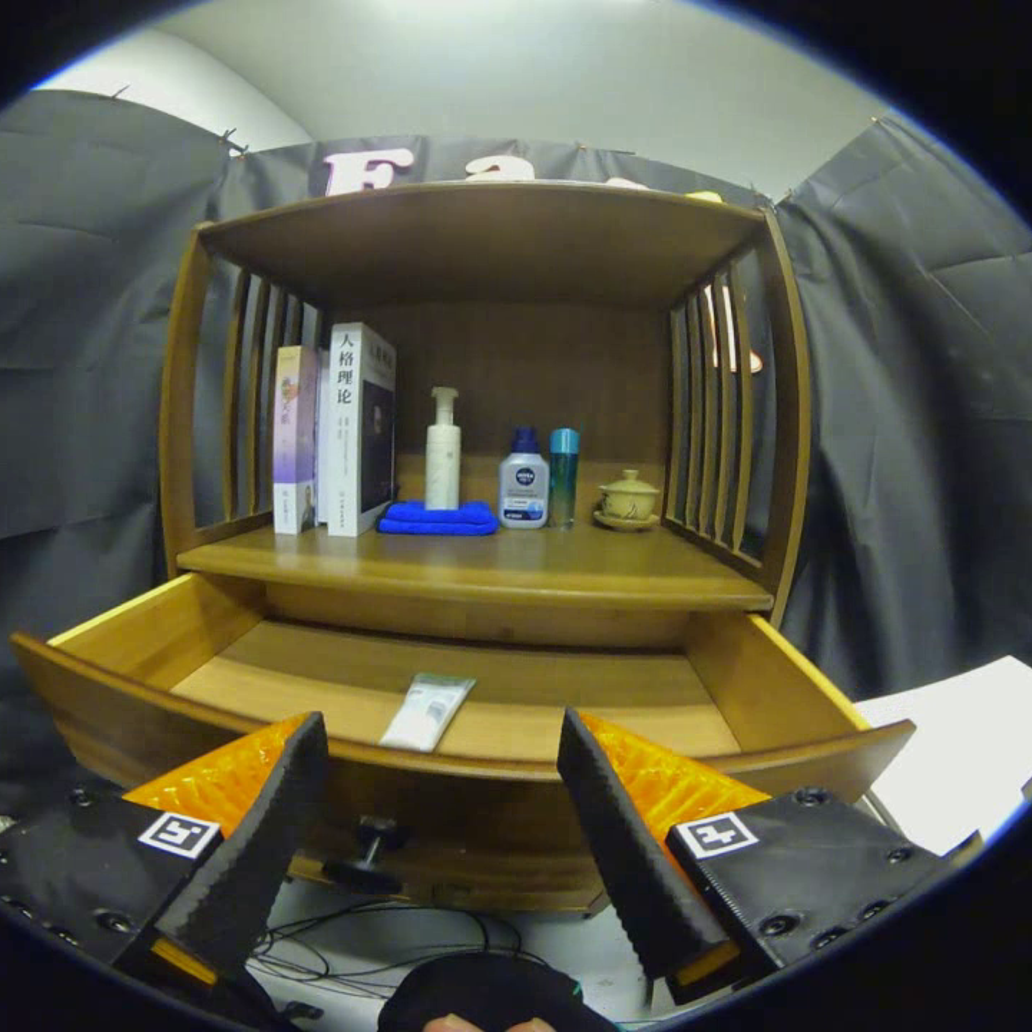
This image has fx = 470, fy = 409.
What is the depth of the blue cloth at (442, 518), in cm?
52.8
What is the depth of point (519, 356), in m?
0.623
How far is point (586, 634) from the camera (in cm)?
45.1
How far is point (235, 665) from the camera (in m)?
0.404
